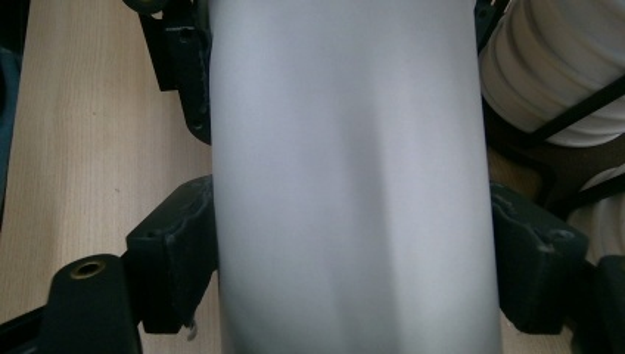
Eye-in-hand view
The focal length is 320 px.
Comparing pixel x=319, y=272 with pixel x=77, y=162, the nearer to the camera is pixel x=319, y=272.
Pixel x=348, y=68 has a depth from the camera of 0.063 metres.
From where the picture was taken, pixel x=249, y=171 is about 0.067 metres away.
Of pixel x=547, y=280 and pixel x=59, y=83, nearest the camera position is pixel x=547, y=280.
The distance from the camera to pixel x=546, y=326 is 0.068 metres.
